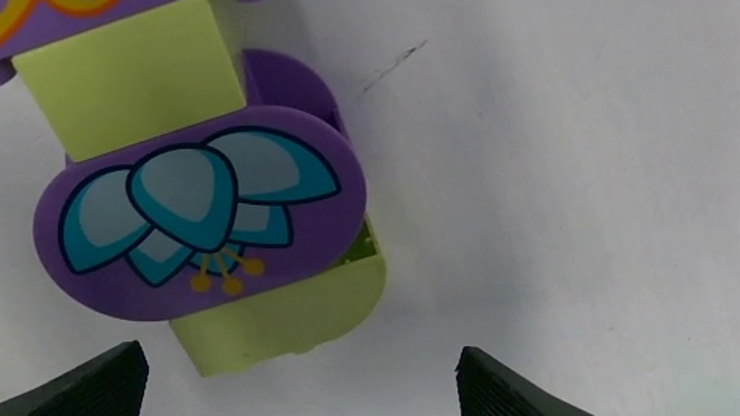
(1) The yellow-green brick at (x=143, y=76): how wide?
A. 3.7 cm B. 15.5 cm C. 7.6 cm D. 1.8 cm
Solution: D
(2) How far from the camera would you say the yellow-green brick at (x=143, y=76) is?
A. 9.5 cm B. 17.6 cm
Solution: A
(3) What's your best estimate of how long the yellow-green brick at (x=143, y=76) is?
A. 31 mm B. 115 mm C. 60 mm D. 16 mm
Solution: A
